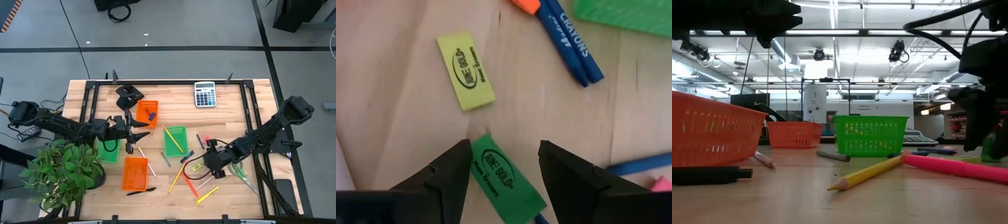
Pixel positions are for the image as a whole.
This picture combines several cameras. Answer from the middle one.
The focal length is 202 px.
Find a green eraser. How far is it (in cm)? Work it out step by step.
Pixel: (507, 177)
Opposite edges: (485, 194), (518, 169)
Apparent span = √((518 − 485)² + (194 − 169)²) = 41 px
Real span ≈ 2.3 cm
Distance = focal length × real span ÷ apparent span = 202 × 2.3 ÷ 41 = 11.3 cm
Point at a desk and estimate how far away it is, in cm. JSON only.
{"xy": [402, 74], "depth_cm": 11.4}
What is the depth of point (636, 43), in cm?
14.3
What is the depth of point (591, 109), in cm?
13.1
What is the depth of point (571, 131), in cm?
12.7
